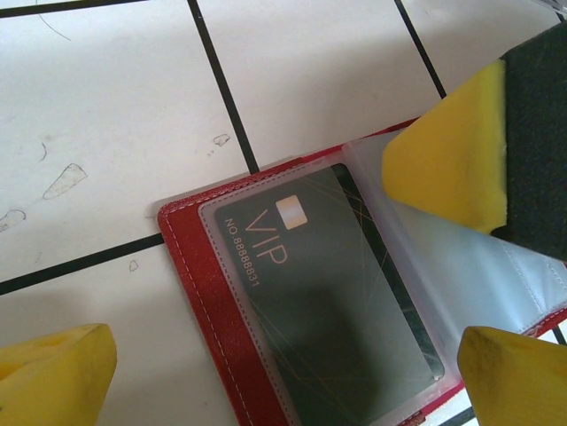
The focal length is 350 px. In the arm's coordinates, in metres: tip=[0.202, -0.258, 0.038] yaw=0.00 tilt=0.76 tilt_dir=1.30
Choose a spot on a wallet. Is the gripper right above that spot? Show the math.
Wallet: at (335, 296)
Going straight down, the gripper lands at: (267, 336)
Error right in the image ≈ 0.024 m
Error up in the image ≈ 0.013 m
Image right, in the arm's axes = (cos(yaw), sin(yaw)) = (cos(0.00), sin(0.00)) = (1.000, 0.000)
Image up, in the arm's axes = (-sin(yaw), cos(yaw)) = (0.000, 1.000)
Move = error right · image right + error up · image up = 0.024 · (1.000, 0.000) + 0.013 · (0.000, 1.000) = (0.024, 0.013) m
Target = tip + move = (0.202, -0.258) + (0.024, 0.013) = (0.226, -0.245) m
Distance to move = √(0.024² + 0.013²) = 0.027 m
Lined up (within 0.02 m)? 0.027 ≥ 0.02, so no
